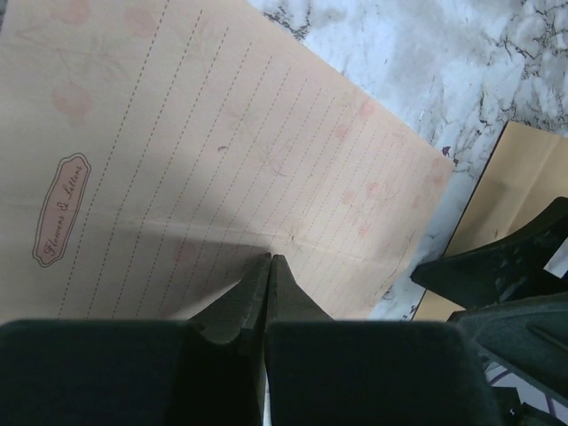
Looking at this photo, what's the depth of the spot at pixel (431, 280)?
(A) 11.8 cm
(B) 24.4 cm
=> B
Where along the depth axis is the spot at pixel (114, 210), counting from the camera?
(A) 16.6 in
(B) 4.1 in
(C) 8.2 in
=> B
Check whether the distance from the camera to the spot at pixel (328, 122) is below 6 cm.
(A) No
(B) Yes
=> A
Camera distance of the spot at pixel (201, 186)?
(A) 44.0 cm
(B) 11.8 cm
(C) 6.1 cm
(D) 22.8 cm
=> B
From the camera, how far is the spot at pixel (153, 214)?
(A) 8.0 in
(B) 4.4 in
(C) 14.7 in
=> B
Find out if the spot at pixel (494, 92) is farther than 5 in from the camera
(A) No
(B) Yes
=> B
